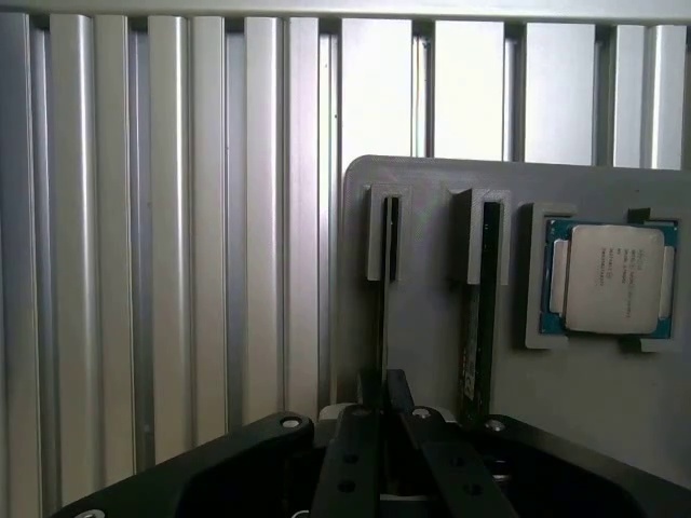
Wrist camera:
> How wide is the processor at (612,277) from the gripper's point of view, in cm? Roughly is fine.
About 5 centimetres across.
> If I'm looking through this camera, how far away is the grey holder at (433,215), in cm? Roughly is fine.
Looks like 17 centimetres.
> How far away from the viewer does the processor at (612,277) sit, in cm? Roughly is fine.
The camera is 16 centimetres from the processor at (612,277).
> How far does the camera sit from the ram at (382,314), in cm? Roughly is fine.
I'd say 17 centimetres.
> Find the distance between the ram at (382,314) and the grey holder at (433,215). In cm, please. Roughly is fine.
I get 5 centimetres.
